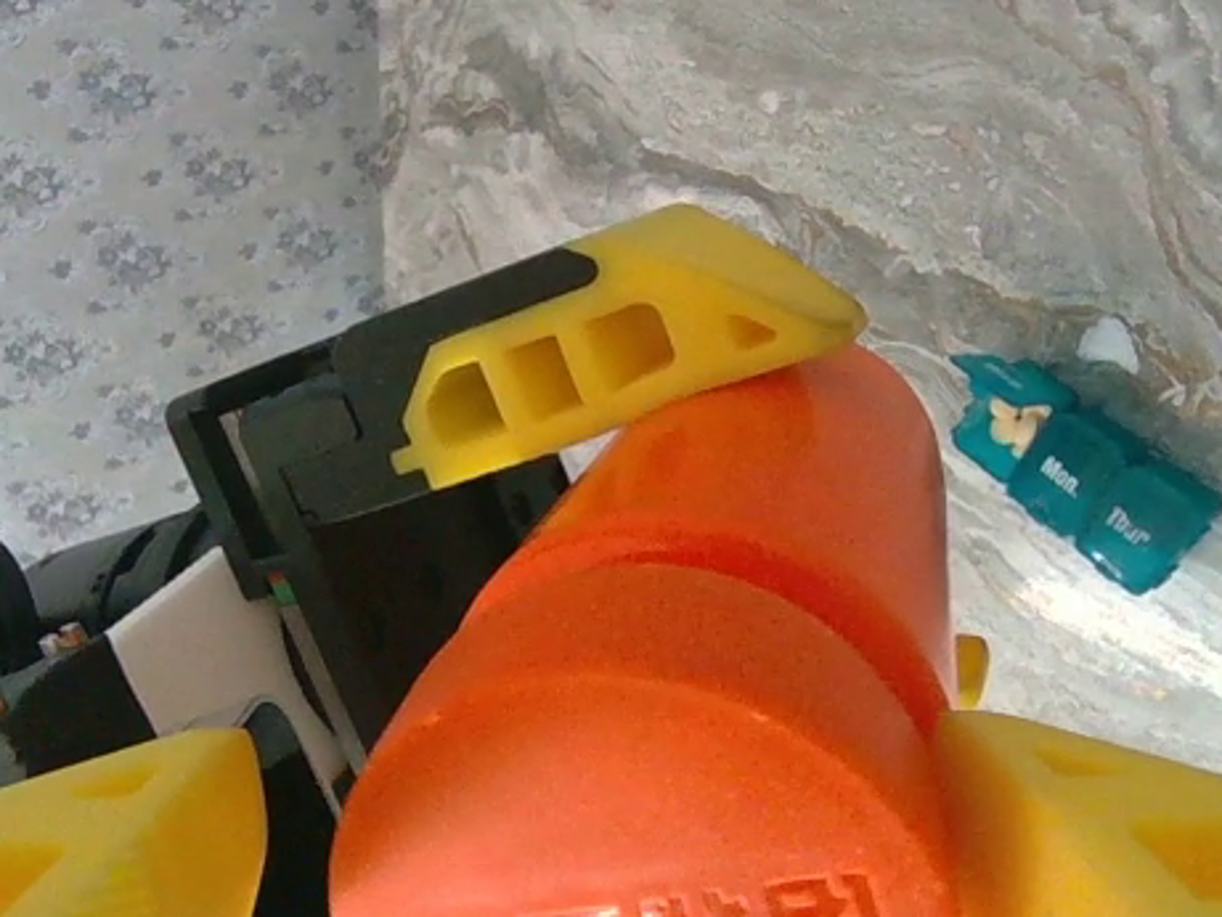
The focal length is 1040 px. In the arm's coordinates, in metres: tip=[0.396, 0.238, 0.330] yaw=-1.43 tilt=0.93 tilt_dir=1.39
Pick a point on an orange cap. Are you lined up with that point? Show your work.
Orange cap: pixel (650, 793)
Going straight down, the gripper lands at: (593, 769)
Gap right in the image ≈ 0.017 m
Gap up in the image ≈ 0.010 m (as if seen from straight overhead; perspective puts the point's pixel below the landing spot)
Image right, in the arm's axes = (cos(yaw), sin(yaw)) = (cos(-1.43), sin(-1.43)) = (0.140, -0.990)
Image up, in the arm's axes = (-sin(yaw), cos(yaw)) = (0.990, 0.140)
Move = gap right × image right + gap up × image up = 0.017 × (0.140, -0.990) + 0.010 × (0.990, 0.140) = (0.012, -0.015) m
New position = tip + move = (0.396, 0.238) + (0.012, -0.015) = (0.408, 0.223) m
Length of the move = √(0.012² + (-0.015)²) = 0.019 m
Lined up (within 0.02 m)? 0.019 < 0.02, so yes
